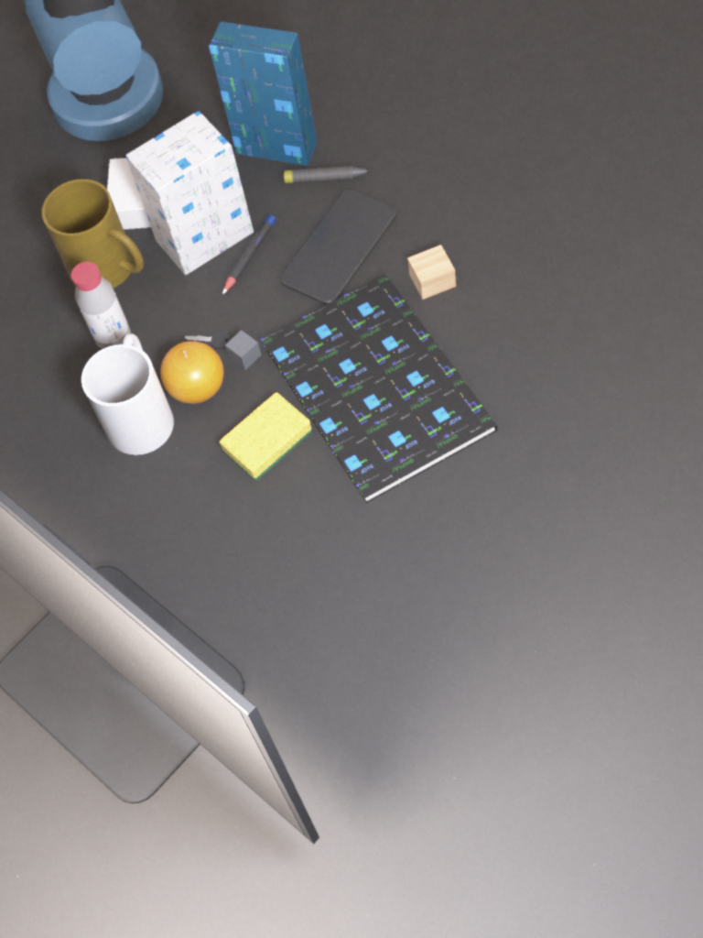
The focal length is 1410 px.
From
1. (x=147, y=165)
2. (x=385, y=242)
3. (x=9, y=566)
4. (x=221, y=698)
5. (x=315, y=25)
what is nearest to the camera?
(x=221, y=698)

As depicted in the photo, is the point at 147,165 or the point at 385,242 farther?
the point at 385,242

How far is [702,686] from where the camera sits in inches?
53.89

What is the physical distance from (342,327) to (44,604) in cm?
47.4

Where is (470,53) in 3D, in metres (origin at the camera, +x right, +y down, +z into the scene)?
(0.150, -0.526, 1.788)

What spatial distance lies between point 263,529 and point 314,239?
377mm

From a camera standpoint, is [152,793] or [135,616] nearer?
[135,616]

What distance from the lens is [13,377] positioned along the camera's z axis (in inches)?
63.84

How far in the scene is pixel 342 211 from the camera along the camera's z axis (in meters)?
1.678

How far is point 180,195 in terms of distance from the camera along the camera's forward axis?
156.0 cm

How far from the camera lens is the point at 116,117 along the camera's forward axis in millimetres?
1750

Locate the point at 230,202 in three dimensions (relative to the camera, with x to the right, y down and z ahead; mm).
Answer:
(-139, -305, 1621)

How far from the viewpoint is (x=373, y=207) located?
1676 millimetres

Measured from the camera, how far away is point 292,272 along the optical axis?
1643 millimetres

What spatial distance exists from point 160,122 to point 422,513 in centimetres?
65.1

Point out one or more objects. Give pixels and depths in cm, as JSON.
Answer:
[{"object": "mug", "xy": [122, 383], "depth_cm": 155.7}, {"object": "monitor", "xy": [146, 659], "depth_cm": 108.8}]

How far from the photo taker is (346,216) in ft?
5.491

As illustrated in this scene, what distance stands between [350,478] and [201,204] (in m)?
0.359
